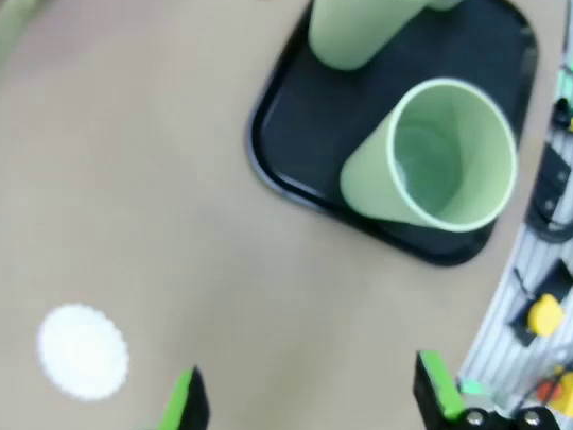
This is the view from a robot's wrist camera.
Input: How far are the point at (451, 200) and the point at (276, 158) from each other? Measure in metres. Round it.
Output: Looks like 0.16 metres.
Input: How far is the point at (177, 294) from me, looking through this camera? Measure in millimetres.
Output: Close to 340 millimetres.
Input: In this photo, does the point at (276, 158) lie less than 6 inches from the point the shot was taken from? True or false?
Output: false
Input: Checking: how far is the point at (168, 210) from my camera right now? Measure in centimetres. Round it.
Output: It's 34 centimetres away.
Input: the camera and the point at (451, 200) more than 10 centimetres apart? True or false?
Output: true
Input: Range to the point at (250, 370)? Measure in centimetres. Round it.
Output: Maybe 35 centimetres.
